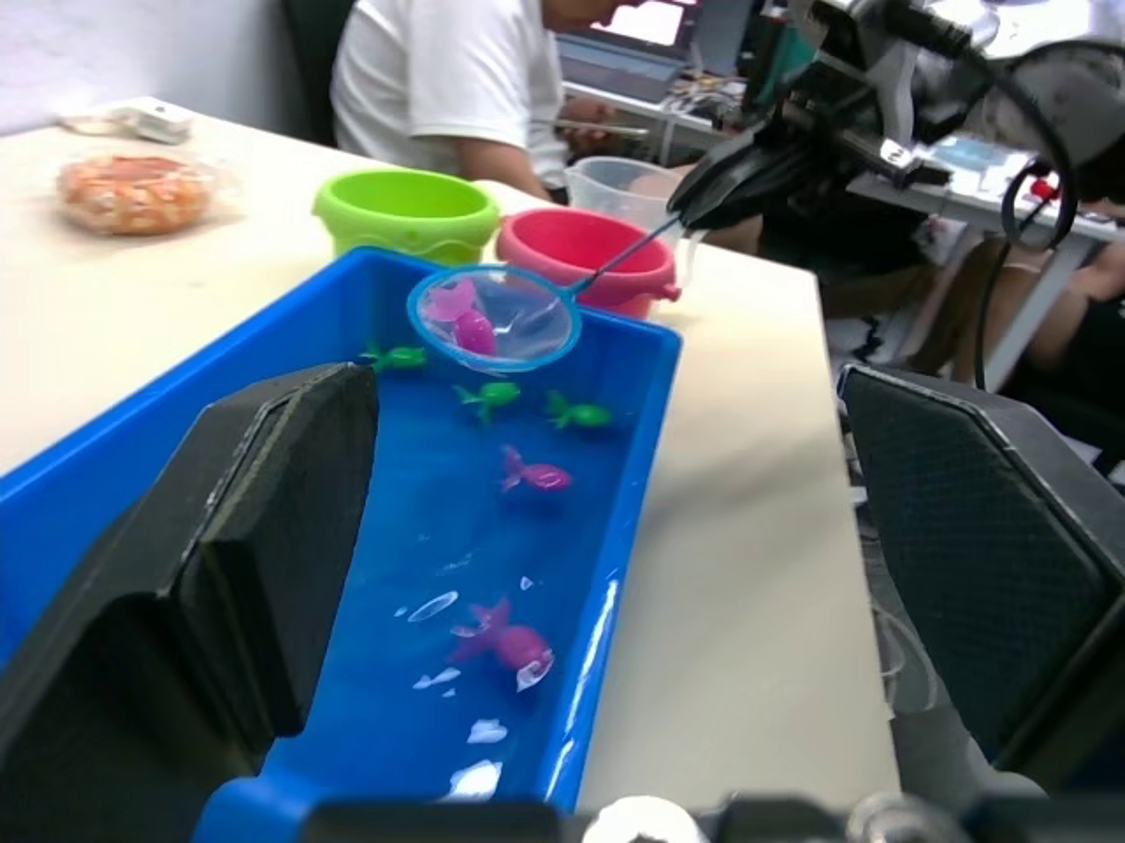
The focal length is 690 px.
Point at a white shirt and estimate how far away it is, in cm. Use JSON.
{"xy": [452, 74], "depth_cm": 89.7}
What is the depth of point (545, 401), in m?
0.396
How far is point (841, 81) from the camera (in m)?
0.301
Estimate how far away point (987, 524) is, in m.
0.067
